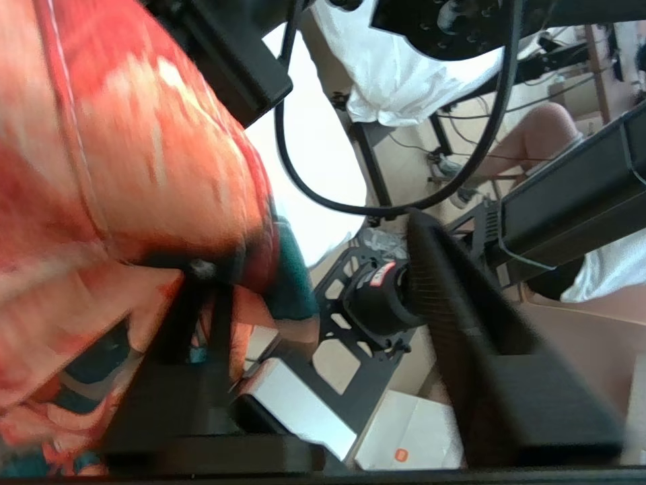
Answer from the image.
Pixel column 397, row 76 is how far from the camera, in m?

1.019 metres

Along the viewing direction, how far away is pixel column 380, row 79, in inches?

40.8 inches

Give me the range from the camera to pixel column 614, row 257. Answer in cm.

123.2 centimetres

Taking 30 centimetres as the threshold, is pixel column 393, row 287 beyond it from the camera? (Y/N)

Y

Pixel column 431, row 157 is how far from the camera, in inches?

75.3 inches

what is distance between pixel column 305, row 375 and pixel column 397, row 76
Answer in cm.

76.6 centimetres

